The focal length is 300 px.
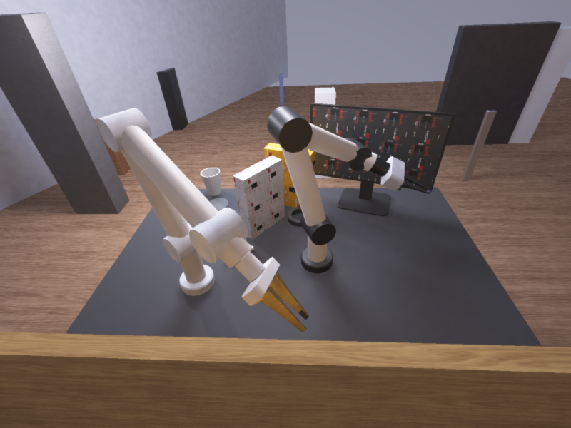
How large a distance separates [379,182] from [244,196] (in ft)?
1.93

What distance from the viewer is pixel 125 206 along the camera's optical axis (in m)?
2.48

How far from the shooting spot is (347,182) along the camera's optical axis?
2.62 meters

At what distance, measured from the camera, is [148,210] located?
2422 millimetres

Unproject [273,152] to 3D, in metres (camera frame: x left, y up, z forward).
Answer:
(0.048, 0.252, 1.205)

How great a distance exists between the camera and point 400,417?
286mm

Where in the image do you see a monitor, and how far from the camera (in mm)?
(385, 140), 1144 mm

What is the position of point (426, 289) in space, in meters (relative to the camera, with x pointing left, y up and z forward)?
(-0.455, -0.243, 0.955)

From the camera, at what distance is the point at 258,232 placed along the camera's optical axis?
119.1 cm

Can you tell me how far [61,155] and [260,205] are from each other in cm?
180.7

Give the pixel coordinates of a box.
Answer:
[260, 195]

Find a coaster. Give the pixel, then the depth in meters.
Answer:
[219, 203], 1.381 meters

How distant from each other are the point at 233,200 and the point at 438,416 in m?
1.22

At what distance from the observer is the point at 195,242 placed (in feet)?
2.07

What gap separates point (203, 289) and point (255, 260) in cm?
41.0

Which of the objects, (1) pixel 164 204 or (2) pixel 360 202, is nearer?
(1) pixel 164 204

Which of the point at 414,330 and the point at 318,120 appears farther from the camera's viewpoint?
the point at 318,120

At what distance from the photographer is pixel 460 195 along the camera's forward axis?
94.24 inches

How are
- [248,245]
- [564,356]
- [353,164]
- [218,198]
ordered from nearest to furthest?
[564,356] < [248,245] < [353,164] < [218,198]

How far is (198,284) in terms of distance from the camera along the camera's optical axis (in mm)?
967

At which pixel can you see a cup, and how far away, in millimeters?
(212, 181), 1383 millimeters
